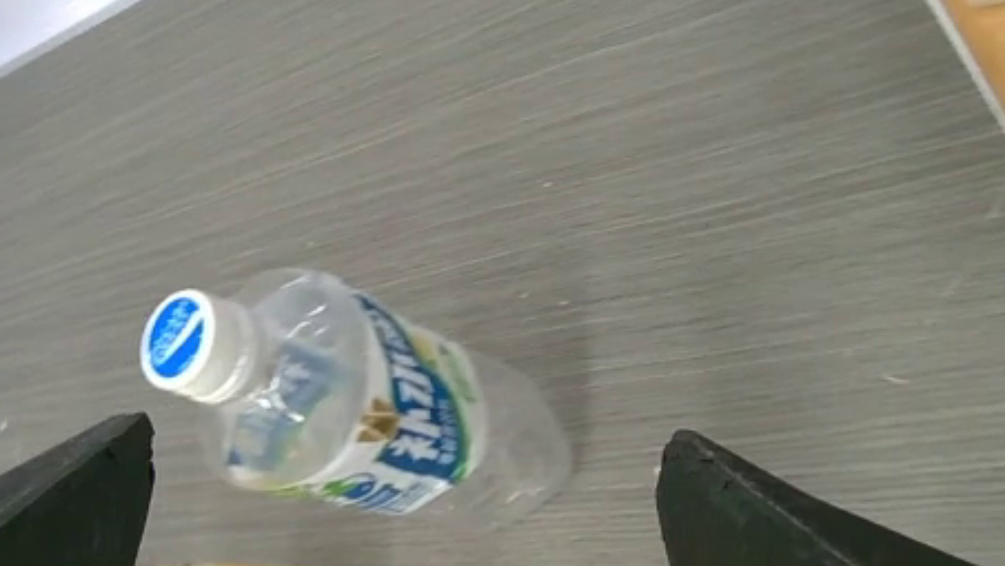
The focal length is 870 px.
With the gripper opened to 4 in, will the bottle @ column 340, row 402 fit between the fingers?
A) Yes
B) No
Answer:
A
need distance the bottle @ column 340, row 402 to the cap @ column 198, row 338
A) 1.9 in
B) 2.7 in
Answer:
A
